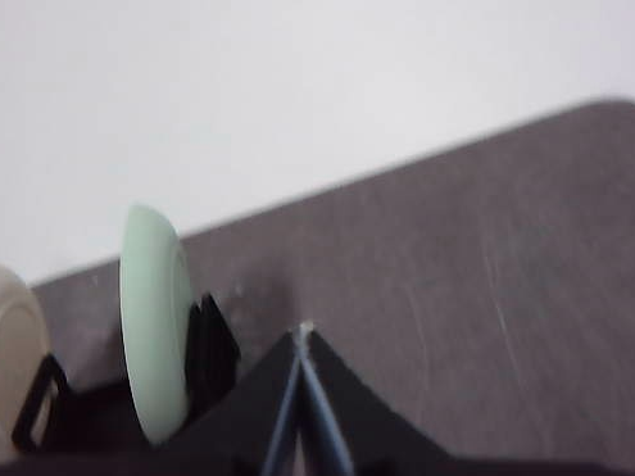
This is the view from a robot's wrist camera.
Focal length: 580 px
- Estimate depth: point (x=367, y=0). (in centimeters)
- 71.2 centimeters.
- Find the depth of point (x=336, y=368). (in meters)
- 0.108 meters.
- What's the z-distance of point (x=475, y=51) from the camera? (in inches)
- 29.9 inches.
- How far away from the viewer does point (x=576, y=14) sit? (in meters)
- 0.740 meters.
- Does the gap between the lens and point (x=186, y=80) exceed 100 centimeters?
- No.
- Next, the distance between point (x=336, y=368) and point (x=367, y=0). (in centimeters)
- 68.4 centimeters.
